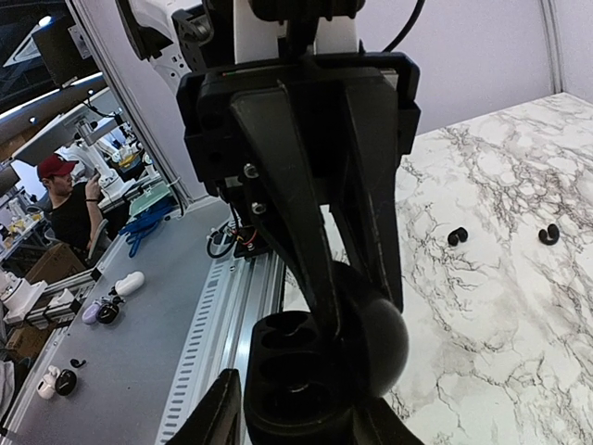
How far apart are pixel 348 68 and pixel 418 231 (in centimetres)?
32.4

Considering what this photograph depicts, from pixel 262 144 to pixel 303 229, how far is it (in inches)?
1.14

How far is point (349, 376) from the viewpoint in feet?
0.238

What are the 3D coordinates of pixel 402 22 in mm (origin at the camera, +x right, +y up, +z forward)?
(237, 411, 550)

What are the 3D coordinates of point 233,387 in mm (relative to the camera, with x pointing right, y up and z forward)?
(-17, -50, 85)

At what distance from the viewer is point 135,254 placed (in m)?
0.706

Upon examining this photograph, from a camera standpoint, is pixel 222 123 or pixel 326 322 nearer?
pixel 326 322

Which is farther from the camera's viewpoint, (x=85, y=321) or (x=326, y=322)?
(x=85, y=321)

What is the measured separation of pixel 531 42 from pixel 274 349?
86.8cm

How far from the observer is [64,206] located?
4.890 ft

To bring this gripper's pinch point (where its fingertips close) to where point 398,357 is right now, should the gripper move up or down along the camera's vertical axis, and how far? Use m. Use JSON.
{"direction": "up", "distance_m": 0.022}

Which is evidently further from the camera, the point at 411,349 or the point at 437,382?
the point at 411,349

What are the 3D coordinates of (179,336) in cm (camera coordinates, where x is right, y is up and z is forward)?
(-15.5, -16.5, 41.4)

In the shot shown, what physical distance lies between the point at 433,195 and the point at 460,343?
0.249m

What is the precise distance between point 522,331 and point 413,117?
23.1 centimetres

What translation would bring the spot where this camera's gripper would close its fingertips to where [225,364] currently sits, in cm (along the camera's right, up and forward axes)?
(-7.5, -11.7, 25.0)

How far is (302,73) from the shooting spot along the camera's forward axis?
0.109m

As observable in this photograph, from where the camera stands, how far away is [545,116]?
0.477 m

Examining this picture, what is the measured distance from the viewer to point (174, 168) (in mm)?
763

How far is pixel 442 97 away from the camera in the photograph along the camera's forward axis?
0.631 metres

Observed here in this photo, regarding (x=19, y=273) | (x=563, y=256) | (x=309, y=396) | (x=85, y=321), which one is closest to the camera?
(x=309, y=396)

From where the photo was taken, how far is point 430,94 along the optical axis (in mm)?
629

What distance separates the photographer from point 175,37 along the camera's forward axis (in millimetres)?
244

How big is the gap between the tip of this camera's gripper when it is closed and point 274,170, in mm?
67

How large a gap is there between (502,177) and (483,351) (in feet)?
0.948

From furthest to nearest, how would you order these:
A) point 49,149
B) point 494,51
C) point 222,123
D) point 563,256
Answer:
1. point 49,149
2. point 494,51
3. point 563,256
4. point 222,123

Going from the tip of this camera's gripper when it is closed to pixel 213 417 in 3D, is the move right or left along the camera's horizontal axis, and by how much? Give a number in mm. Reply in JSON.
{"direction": "left", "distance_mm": 19}
